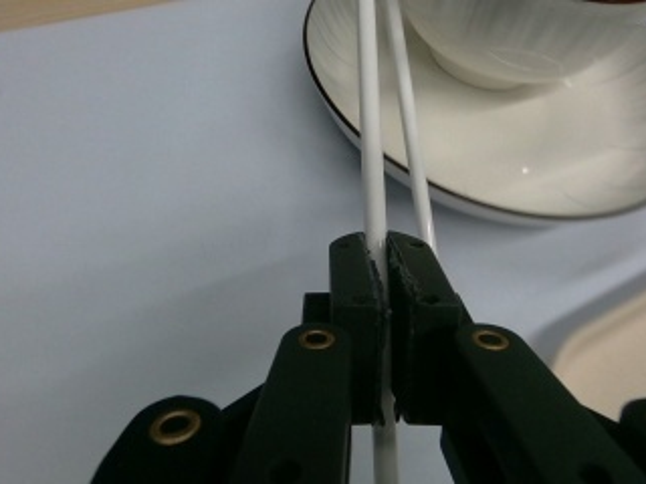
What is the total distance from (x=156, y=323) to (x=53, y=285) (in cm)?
4.1

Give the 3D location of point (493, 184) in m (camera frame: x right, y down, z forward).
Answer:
(0.074, -0.025, 0.188)

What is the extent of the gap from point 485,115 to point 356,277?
15.8 cm

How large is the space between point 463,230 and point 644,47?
14.5cm

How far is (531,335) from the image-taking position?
0.538ft

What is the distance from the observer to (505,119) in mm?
209

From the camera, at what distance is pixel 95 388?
145mm

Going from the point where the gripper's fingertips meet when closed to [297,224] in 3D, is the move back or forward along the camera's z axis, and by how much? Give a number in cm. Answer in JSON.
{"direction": "forward", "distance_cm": 6.7}

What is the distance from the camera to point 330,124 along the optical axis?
0.681ft

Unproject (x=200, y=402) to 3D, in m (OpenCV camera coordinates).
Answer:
(-0.017, 0.022, 0.061)

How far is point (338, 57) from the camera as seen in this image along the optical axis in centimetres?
20.9

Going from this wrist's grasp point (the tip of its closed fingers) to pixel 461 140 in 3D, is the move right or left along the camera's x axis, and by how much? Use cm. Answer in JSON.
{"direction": "right", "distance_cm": 5.1}

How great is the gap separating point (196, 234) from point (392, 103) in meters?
0.11

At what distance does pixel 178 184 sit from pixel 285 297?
0.07 meters

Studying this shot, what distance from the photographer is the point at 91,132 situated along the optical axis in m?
0.20

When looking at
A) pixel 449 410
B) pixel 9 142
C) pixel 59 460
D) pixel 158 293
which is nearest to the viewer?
pixel 449 410

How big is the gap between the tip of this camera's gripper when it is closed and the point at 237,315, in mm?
68

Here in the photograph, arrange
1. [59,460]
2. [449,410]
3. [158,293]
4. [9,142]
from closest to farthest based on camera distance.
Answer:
[449,410]
[59,460]
[158,293]
[9,142]

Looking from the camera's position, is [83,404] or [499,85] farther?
[499,85]

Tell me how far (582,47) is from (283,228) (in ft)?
0.44

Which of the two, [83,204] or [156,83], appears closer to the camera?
[83,204]

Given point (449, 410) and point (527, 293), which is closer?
point (449, 410)

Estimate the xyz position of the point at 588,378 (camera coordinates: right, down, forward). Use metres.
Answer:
(0.097, 0.050, 0.156)

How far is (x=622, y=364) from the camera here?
159 mm

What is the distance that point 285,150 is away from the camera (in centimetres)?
19.8

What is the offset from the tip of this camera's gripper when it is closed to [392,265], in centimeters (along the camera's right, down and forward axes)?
(0.2, -0.2, -1.8)

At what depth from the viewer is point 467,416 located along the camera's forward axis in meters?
0.07
